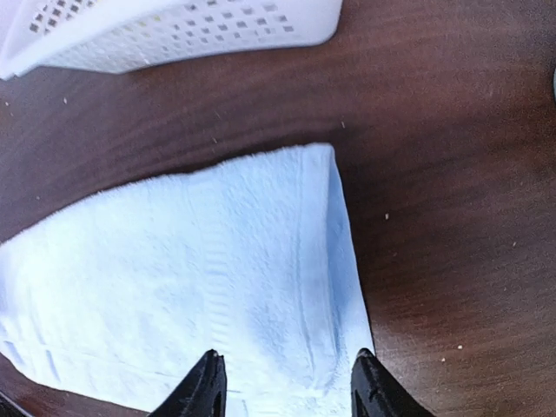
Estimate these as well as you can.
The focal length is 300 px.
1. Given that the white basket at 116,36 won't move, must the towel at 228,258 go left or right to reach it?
left
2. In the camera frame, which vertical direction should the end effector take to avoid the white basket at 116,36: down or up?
down
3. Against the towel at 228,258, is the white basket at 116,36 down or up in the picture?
up
